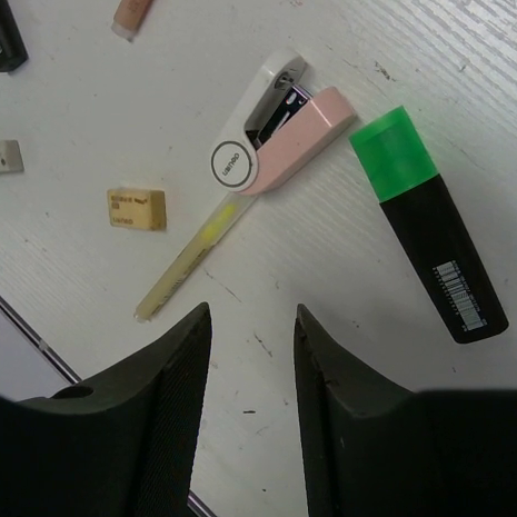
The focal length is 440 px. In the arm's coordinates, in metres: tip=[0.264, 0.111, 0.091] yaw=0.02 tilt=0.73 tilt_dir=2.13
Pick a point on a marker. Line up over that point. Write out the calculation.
Marker: pixel (419, 208)
Going straight down, the gripper lands at: (326, 257)
Gap right in the picture ≈ 0.045 m
Gap up in the picture ≈ 0.030 m
Picture right, in the arm's axes = (cos(yaw), sin(yaw)) = (cos(0.02), sin(0.02)) = (1.000, 0.020)
Picture up, in the arm's axes = (-sin(yaw), cos(yaw)) = (-0.020, 1.000)
Move = gap right · picture right + gap up · picture up = 0.045 · (1.000, 0.020) + 0.030 · (-0.020, 1.000) = (0.044, 0.031) m
Goal = tip + move = (0.264, 0.111) + (0.044, 0.031) = (0.308, 0.142) m
Length of the move = √(0.044² + 0.031²) = 0.054 m
Already lined up (within 0.02 m)? 0.054 ≥ 0.02, so no
